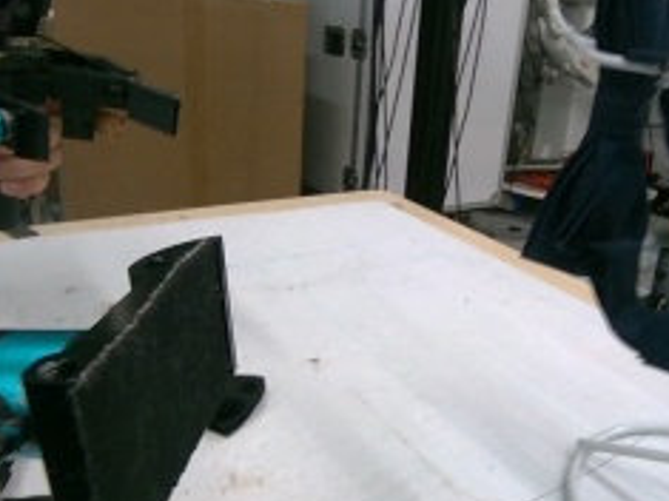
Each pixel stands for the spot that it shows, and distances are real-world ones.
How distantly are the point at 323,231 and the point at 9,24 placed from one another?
1.127 ft

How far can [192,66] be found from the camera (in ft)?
6.401

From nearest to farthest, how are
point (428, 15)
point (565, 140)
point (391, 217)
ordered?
point (391, 217) < point (428, 15) < point (565, 140)

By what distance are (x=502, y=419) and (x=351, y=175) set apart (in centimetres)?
209.3

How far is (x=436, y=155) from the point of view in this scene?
154.2cm

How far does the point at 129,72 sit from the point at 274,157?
1.790 metres

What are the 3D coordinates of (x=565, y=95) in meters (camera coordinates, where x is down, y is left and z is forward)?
(-0.787, -1.166, 2.995)

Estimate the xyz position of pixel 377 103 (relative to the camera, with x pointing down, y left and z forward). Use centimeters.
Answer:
(-34.3, -10.3, 144.5)

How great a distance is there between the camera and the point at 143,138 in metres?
1.963

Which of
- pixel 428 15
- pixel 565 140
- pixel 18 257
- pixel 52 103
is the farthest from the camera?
pixel 565 140

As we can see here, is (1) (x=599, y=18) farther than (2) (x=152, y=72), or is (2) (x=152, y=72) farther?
(2) (x=152, y=72)

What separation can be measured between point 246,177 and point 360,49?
2.095ft

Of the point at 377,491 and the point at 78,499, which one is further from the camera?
the point at 377,491

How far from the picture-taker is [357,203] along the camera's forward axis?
2.451ft

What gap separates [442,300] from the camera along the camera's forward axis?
1.641 feet

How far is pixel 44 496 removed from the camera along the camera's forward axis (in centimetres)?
28.1

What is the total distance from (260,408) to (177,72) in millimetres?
1752

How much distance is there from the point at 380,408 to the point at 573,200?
7.67 inches

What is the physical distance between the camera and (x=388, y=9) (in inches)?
62.49

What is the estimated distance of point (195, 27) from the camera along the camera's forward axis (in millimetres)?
1919

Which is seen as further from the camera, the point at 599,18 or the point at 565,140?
the point at 565,140

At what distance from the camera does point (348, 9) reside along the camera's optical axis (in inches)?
90.41

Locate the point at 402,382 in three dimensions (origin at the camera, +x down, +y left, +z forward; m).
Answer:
(0.083, -0.044, 0.386)
